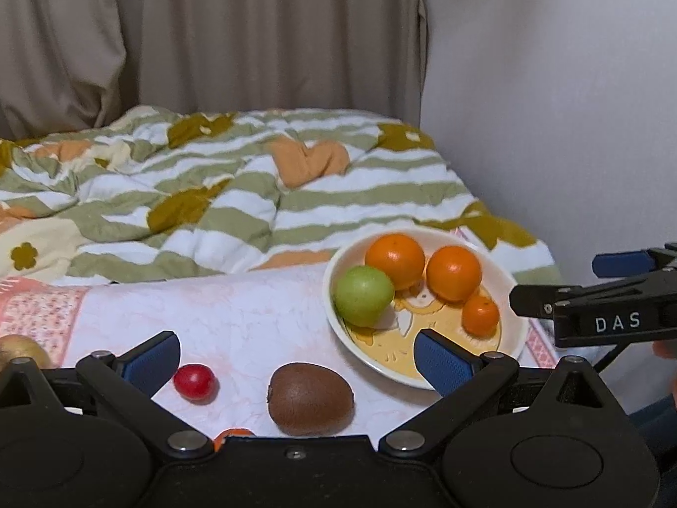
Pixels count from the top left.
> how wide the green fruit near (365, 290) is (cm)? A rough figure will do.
5 centimetres
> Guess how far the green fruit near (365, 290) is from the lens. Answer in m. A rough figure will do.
0.30 metres
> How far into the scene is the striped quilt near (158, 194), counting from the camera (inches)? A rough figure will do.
32 inches
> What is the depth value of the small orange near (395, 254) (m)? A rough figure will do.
0.34 metres
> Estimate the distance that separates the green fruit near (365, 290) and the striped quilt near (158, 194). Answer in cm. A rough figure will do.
66 centimetres
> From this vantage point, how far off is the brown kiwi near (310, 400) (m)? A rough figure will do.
0.24 metres
